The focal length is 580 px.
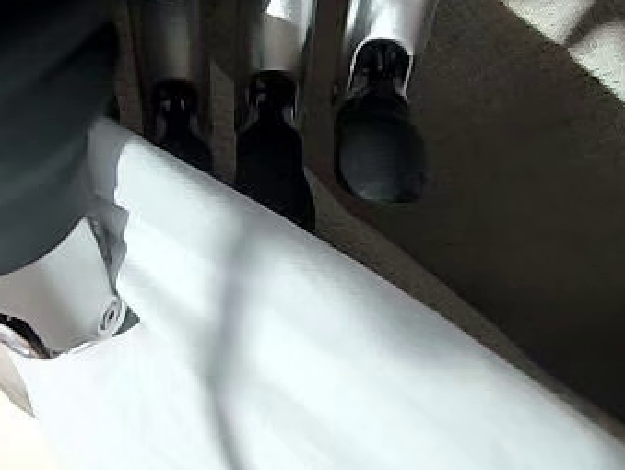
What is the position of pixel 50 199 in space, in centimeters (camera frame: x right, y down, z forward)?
(-3.6, -0.5, 7.6)

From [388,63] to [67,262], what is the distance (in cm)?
7.7

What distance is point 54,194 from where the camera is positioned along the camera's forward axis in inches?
2.99

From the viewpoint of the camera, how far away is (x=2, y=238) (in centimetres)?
7.5

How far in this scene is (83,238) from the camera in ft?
0.285

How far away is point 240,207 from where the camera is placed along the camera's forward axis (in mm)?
88

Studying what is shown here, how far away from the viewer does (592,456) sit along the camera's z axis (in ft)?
0.311

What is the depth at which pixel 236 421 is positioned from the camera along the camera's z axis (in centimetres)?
11.1

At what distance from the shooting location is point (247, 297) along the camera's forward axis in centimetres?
9.2

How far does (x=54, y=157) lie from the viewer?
70 mm

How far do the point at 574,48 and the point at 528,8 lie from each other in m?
0.017

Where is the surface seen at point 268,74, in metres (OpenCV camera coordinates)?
(-0.010, -0.036, 0.133)

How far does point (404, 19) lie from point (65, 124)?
7.8 cm

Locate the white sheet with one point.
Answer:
[364, 452]
